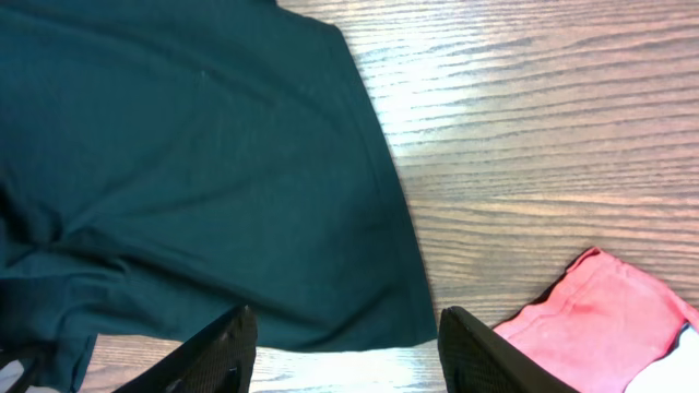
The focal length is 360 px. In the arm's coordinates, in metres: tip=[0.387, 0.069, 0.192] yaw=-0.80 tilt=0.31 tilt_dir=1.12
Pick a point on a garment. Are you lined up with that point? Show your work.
Garment: at (597, 329)
Where the gripper would land: (374, 203)
Error right in the picture ≈ 0.177 m
Error up in the picture ≈ -0.094 m
Picture right, in the arm's axes = (cos(yaw), sin(yaw)) = (cos(-0.80), sin(-0.80)) = (0.697, -0.717)
Picture up, in the arm's axes = (-sin(yaw), cos(yaw)) = (0.717, 0.697)
Move = error right × picture right + error up × picture up = 0.177 × (0.697, -0.717) + (-0.094) × (0.717, 0.697) = (0.056, -0.192) m
New position = tip + move = (0.387, 0.069) + (0.056, -0.192) = (0.443, -0.123) m
Distance to move = √(0.056² + (-0.192)²) = 0.200 m
Lined up (within 0.02 m)? 0.200 ≥ 0.02, so no
